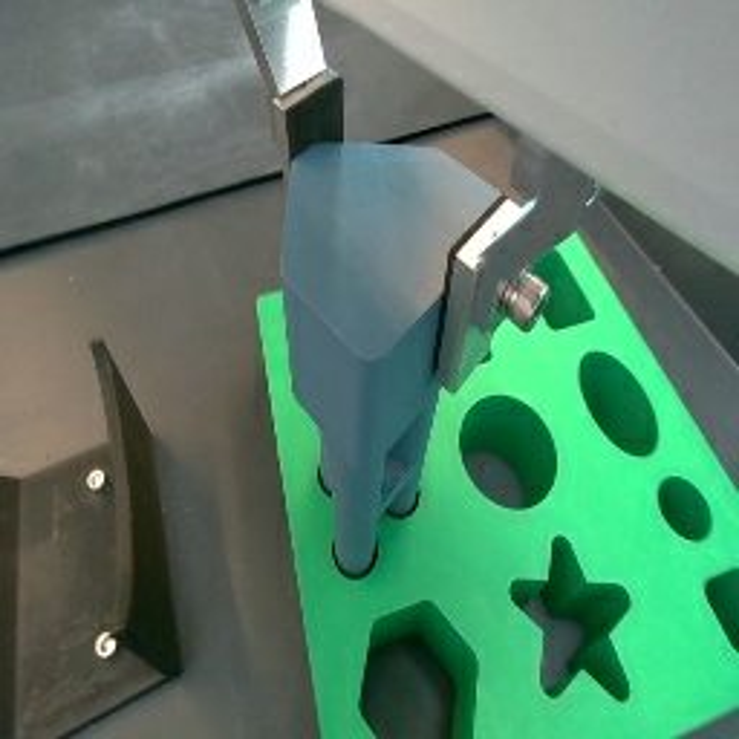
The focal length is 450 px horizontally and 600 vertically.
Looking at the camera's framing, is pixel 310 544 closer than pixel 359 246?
No

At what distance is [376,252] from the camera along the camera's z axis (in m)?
0.120

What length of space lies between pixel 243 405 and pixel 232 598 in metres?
0.098

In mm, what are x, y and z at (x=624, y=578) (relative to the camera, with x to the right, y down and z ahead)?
(126, 75, 214)

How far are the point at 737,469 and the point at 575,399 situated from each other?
13.7cm

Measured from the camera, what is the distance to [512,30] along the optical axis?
6.9 centimetres

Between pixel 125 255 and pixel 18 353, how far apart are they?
0.095m

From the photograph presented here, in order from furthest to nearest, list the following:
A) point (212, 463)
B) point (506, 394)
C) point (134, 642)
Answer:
1. point (212, 463)
2. point (506, 394)
3. point (134, 642)

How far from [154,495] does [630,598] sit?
25.7cm

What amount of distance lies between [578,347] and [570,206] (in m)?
0.203

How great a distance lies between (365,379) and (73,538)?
23.5 cm

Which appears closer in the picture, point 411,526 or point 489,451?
point 411,526

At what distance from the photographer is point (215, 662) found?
0.782 ft

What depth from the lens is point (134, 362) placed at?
0.324 m

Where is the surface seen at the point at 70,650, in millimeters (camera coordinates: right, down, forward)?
(-152, 110, 233)

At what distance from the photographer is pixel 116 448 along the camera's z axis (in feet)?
0.748

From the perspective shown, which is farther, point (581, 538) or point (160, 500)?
point (160, 500)

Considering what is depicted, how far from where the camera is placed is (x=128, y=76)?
0.378 meters

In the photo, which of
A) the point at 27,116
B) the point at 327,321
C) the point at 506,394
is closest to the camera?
the point at 327,321

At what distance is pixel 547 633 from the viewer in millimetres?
244

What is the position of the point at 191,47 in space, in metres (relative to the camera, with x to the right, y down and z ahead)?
(-0.147, -0.211, 0.389)

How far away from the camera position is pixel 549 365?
0.884 feet

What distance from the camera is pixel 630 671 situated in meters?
0.196
